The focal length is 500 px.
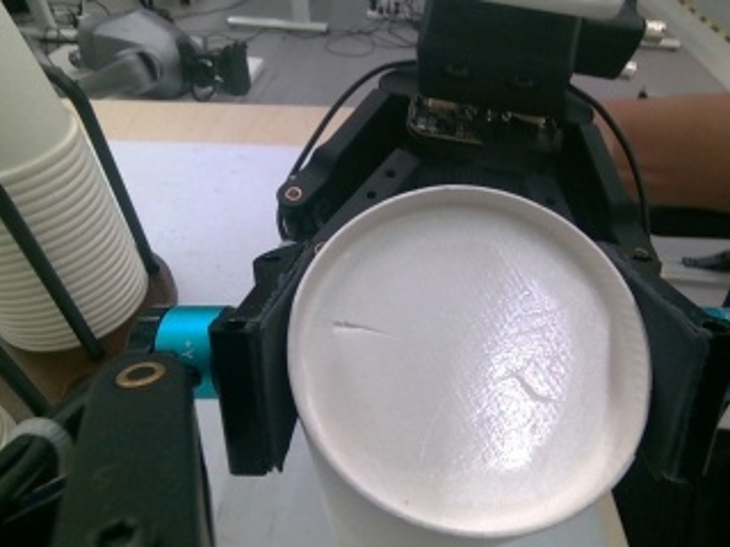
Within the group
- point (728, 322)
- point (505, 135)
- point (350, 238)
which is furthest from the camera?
point (505, 135)

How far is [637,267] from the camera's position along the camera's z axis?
9.0 centimetres

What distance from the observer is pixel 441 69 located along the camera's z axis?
13.4cm

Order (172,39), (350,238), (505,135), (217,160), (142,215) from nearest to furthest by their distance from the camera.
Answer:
(350,238), (505,135), (142,215), (217,160), (172,39)

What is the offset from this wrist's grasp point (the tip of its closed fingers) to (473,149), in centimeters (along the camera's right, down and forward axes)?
(1.4, -4.6, 3.8)

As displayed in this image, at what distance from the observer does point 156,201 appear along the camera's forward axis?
380mm

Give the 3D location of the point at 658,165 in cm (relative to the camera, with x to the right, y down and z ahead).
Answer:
(16.3, -6.0, 26.1)

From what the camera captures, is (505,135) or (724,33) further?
(724,33)

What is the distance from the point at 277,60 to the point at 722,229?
7.226ft

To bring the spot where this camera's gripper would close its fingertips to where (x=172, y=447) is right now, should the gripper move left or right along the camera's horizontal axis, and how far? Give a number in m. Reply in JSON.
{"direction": "left", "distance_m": 0.040}

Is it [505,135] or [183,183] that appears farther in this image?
[183,183]

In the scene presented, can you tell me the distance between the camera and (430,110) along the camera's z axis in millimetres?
152

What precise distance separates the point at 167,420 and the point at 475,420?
0.150ft

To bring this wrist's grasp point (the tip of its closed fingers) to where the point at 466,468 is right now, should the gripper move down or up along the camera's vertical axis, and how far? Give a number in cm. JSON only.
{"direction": "down", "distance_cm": 2.4}

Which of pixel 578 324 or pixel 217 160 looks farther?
pixel 217 160

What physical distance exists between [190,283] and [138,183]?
0.130 m

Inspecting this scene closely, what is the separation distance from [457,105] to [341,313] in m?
0.091

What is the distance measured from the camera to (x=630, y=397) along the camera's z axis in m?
0.078

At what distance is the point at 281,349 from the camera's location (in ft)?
0.271

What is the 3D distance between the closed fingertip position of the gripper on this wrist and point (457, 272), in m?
0.026

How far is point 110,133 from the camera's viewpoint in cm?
46.6

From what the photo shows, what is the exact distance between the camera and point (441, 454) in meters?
0.078

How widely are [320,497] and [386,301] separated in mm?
163

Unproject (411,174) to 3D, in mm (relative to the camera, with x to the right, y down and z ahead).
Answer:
(15, -31, 153)

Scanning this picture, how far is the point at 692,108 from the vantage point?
0.257 meters

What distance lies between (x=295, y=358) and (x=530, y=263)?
44mm

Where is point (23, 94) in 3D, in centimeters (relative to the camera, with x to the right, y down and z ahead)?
(-13.4, -7.1, 20.6)
